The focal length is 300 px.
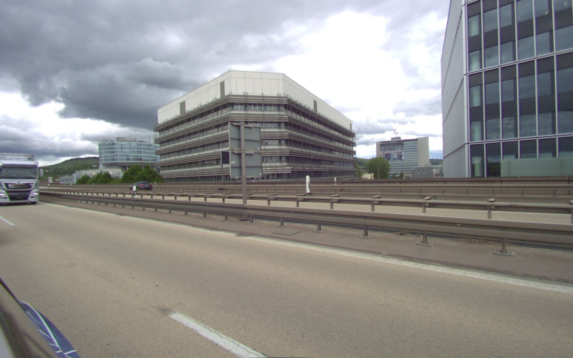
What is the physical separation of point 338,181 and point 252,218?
16.4m

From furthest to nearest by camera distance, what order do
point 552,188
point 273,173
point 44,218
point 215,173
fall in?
point 215,173 > point 273,173 > point 552,188 > point 44,218

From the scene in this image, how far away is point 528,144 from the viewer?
108 feet

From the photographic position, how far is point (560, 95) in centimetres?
3111

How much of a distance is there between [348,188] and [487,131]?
24083 mm

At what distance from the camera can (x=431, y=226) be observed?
5.71 metres

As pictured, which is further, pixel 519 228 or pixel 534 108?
pixel 534 108

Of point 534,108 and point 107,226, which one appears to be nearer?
point 107,226

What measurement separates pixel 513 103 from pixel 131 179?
248ft

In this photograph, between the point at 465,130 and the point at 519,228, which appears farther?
the point at 465,130

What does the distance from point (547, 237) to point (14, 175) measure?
102 ft

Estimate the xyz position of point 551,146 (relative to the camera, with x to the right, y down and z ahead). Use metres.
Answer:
(28.64, -3.23, 31.71)

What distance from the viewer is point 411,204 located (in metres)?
7.86

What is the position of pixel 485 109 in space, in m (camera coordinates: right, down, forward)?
(24.34, -7.96, 35.71)

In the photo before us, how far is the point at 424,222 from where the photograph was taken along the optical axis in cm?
590

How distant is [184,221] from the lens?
35.6 feet

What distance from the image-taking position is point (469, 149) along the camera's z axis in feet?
121

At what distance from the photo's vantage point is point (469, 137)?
36.8 m

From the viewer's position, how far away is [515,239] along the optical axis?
569cm

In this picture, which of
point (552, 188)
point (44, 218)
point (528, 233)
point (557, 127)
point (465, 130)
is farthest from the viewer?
point (465, 130)

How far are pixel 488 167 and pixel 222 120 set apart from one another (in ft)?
191

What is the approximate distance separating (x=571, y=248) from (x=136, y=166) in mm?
82472

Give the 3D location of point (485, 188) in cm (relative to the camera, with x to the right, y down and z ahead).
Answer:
(1177, 58, 1722)
